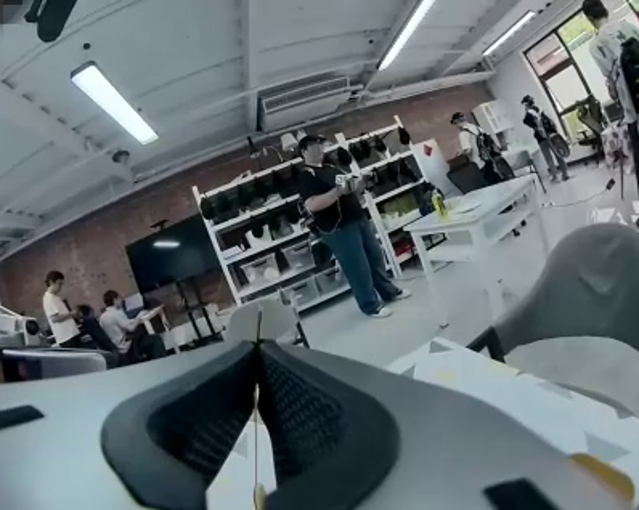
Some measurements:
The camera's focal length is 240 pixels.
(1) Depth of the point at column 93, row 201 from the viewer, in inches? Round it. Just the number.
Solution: 104
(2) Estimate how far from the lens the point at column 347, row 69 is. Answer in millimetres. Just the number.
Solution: 2937
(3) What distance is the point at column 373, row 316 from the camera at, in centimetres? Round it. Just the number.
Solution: 243
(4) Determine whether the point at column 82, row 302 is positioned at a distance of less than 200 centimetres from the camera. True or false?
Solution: false
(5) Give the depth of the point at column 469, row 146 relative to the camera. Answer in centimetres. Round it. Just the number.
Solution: 320
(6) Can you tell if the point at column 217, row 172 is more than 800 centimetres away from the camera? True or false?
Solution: false
